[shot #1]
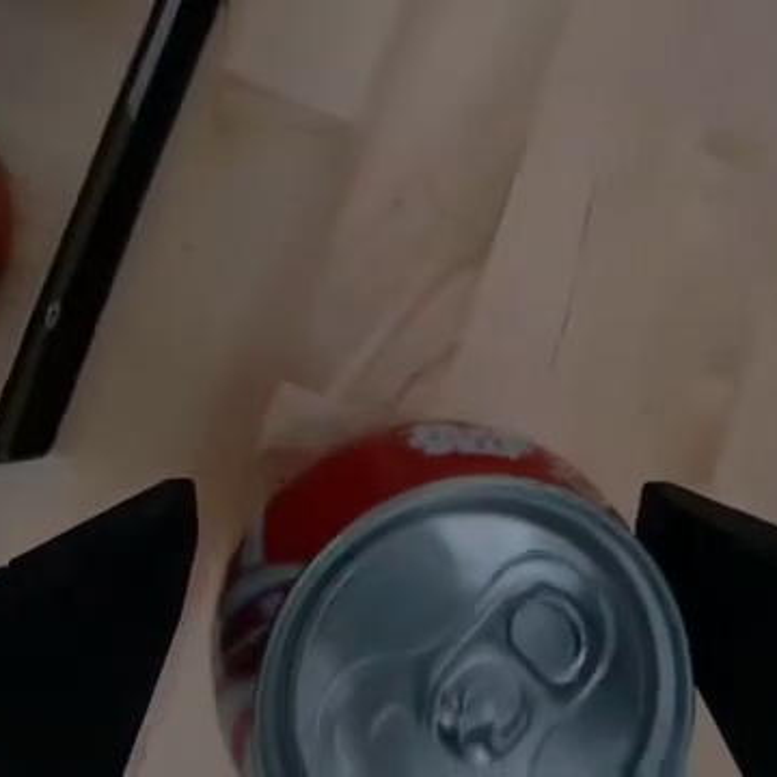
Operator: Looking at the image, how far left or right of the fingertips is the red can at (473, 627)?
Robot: 0.5 centimetres right
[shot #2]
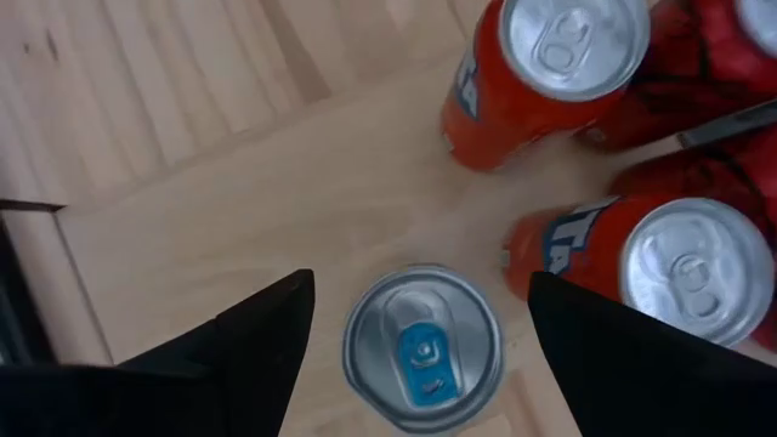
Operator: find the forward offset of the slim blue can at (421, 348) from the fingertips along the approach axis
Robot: 0.5 centimetres
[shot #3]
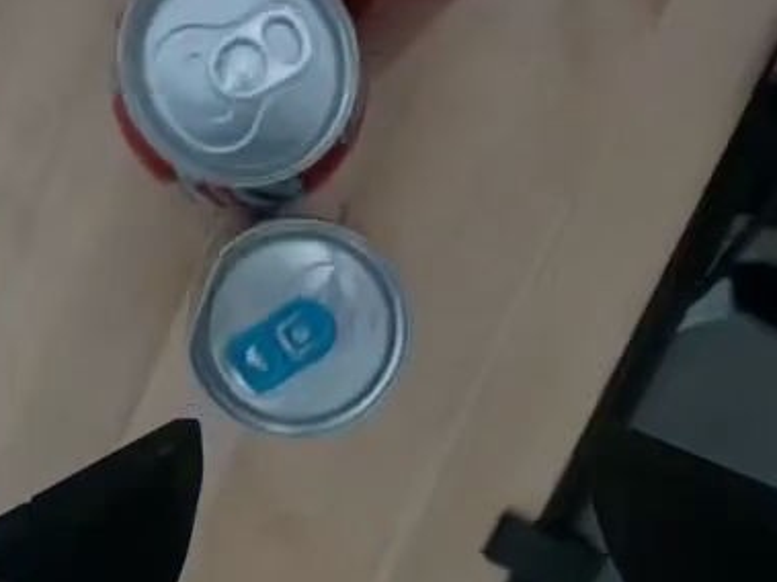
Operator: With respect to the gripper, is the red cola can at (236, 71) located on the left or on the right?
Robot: Left
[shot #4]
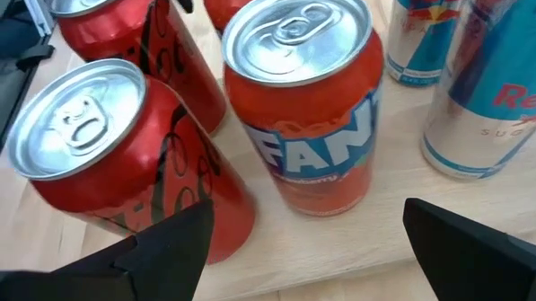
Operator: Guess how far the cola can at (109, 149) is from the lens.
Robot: 9.6 centimetres
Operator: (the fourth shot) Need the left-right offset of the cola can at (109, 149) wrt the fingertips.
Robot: 6.8 centimetres left
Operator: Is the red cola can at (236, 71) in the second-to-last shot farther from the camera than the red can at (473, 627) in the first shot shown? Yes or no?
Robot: Yes
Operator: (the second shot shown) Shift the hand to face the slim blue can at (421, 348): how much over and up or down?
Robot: 0.1 centimetres left, 2.3 centimetres down
